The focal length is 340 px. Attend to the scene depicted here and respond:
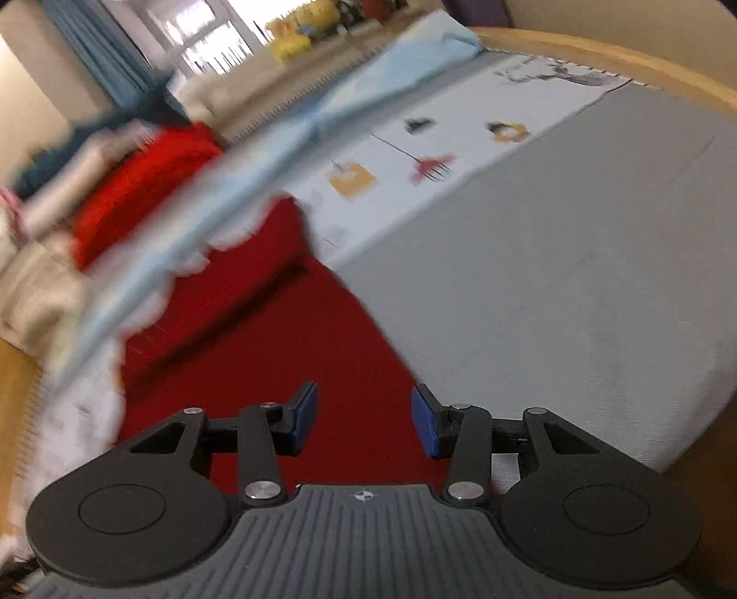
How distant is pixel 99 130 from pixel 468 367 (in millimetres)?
1242

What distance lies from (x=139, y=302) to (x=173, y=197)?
0.993ft

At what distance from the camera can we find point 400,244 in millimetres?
404

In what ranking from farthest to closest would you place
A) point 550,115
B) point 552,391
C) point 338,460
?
point 550,115 → point 338,460 → point 552,391

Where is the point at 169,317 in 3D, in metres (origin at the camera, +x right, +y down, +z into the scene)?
(-0.343, 0.013, 0.541)

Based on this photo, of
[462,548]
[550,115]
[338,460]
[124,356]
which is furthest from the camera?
[124,356]

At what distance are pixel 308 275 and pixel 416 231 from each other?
0.462 feet

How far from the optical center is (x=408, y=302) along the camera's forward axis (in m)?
0.347

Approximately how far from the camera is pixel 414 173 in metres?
0.479

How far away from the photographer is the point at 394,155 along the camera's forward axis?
53.7cm

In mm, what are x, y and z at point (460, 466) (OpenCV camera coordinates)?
(20, 33, 65)

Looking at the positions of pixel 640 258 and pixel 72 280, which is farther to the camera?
pixel 72 280

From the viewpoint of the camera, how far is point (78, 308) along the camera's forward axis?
2.636 ft

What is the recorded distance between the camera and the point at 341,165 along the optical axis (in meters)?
0.605

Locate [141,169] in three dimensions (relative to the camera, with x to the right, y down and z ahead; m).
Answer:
(-0.629, -0.394, 0.767)

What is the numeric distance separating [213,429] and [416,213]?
1.271 feet

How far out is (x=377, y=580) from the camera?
37mm

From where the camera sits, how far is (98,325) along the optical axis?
80.5cm

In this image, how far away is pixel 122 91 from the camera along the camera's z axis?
4.069 ft

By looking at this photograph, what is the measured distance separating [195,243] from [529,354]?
2.526 feet

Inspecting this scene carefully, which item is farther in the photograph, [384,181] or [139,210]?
[139,210]

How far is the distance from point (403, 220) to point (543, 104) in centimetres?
32.6
